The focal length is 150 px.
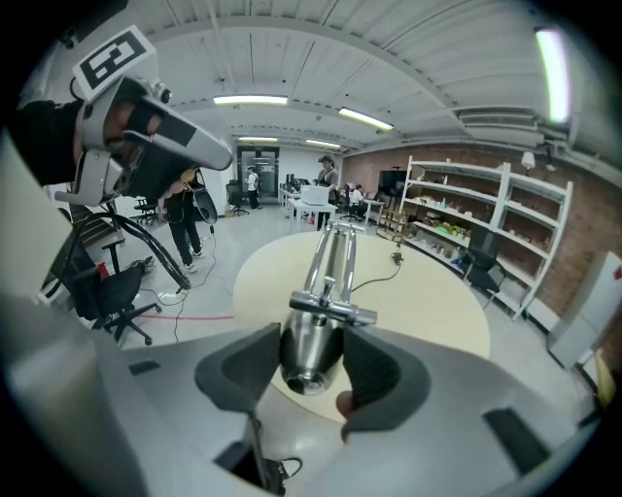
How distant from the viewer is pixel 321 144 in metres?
4.40

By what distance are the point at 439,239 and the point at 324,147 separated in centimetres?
468.3

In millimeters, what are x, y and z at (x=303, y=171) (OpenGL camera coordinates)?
(-317, 2915, -4959)

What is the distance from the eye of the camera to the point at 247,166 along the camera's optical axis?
4673 millimetres

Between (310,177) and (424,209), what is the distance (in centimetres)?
390.4

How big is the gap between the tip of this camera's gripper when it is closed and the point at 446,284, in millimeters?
717

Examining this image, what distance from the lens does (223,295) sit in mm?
1369

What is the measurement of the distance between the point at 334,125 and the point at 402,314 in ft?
15.38

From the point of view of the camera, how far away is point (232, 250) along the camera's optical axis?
7.291 feet

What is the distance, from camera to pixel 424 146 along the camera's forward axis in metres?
2.58

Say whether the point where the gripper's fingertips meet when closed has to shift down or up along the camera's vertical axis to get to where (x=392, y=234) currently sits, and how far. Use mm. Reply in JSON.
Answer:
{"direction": "up", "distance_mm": 433}

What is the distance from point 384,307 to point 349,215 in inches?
182.54

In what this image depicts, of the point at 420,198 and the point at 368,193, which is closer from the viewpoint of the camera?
the point at 420,198

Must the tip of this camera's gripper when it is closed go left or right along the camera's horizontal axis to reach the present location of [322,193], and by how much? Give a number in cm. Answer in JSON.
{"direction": "right", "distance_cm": 14.0}

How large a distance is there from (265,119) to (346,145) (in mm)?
2704

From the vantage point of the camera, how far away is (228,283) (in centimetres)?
153.5

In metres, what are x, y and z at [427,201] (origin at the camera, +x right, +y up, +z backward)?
(2.314, 1.004, -2.438)

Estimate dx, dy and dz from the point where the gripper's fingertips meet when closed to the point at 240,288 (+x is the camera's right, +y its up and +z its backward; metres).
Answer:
(-0.215, -0.064, -0.312)

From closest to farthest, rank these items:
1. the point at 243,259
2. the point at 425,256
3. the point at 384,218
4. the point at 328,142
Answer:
1. the point at 425,256
2. the point at 243,259
3. the point at 384,218
4. the point at 328,142

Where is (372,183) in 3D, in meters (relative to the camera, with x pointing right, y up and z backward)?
(2.047, 2.283, -4.523)

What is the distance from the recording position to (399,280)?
0.52 meters

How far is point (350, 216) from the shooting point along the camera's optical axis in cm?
458.0

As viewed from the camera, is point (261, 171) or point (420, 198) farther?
point (261, 171)

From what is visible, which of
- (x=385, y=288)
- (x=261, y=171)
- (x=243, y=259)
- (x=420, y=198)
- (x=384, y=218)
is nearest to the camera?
(x=385, y=288)

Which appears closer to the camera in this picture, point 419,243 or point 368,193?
point 419,243

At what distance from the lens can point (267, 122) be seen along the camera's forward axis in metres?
3.27

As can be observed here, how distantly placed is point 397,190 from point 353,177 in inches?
103.35
